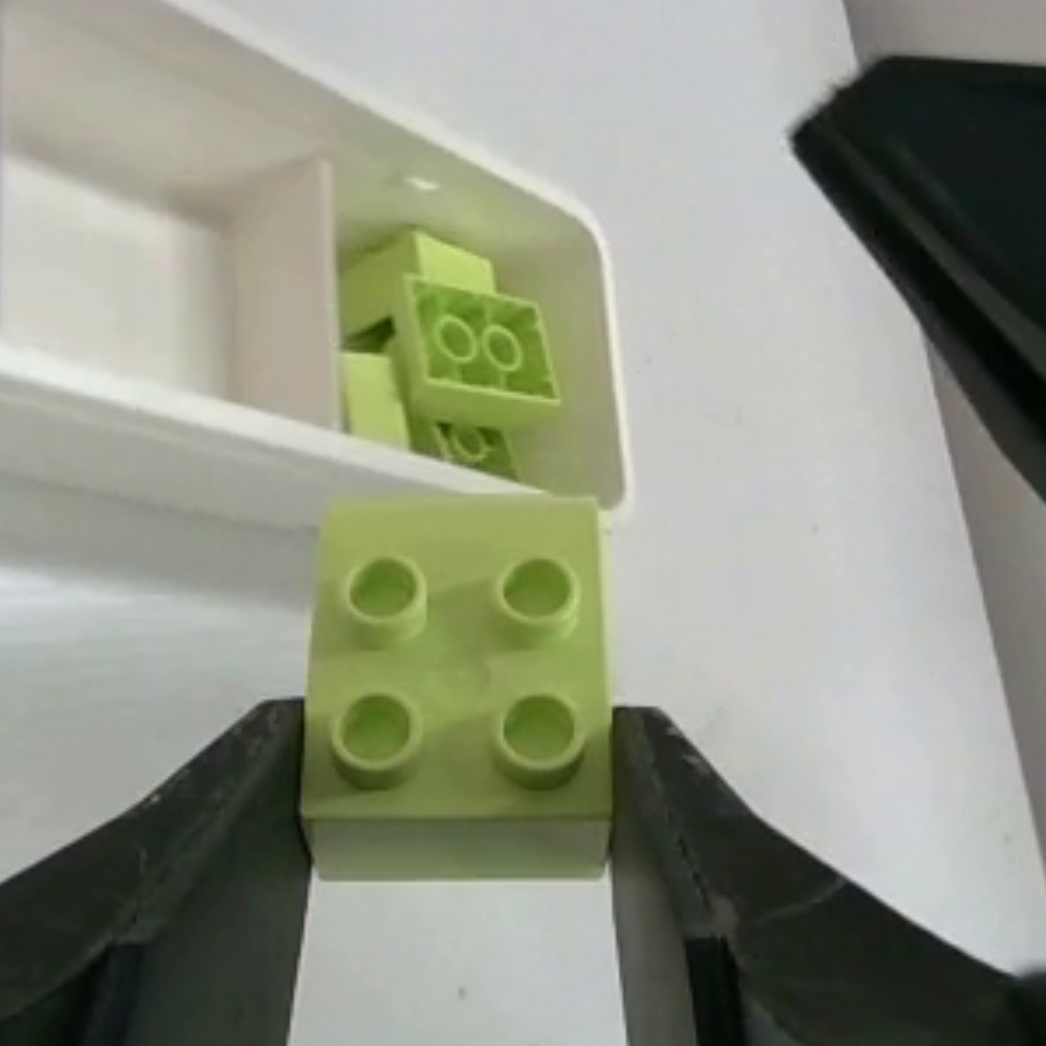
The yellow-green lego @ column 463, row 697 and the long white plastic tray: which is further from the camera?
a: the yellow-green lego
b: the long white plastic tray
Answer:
b
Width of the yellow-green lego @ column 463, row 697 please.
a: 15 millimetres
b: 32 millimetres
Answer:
b
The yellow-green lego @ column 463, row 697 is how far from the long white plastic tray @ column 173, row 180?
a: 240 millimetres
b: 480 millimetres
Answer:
a
